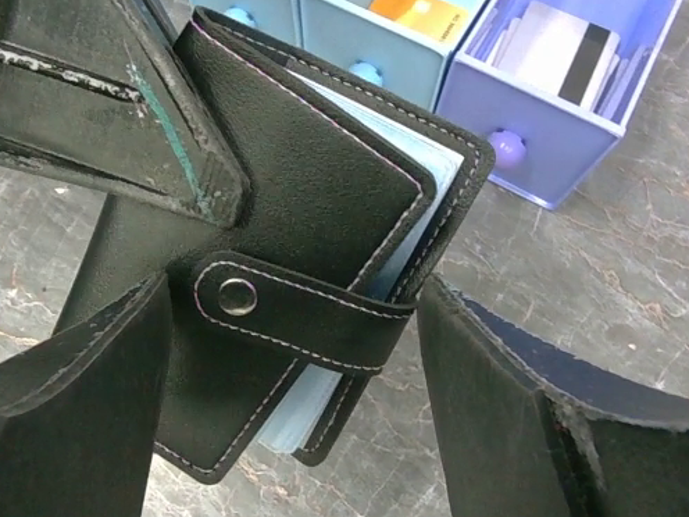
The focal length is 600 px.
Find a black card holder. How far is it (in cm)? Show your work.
Location: (277, 313)
Endpoints: (162, 454), (347, 77)
Size in the image = √((347 - 162)² + (454 - 77)²) = 420 px
True size ≈ 10.8 cm
Depth = focal length · true size / size in the image = 600 · 10.8 / 420 = 15.4 cm
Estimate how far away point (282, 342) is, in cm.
14.5
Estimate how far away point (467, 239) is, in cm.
30.0
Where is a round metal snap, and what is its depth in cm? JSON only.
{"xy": [236, 291], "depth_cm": 14.2}
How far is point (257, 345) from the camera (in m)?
0.149
